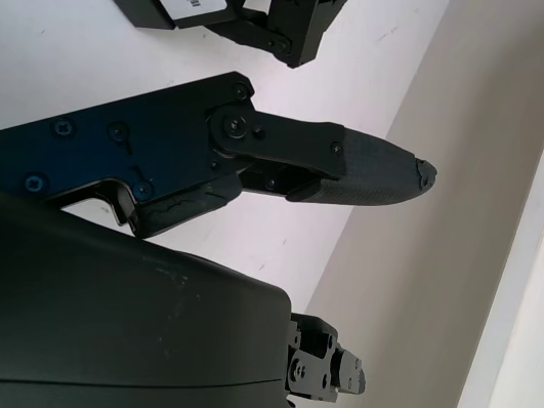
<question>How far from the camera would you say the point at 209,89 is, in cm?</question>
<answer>approx. 8.7cm</answer>
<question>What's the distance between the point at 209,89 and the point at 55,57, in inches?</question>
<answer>approx. 7.2in</answer>
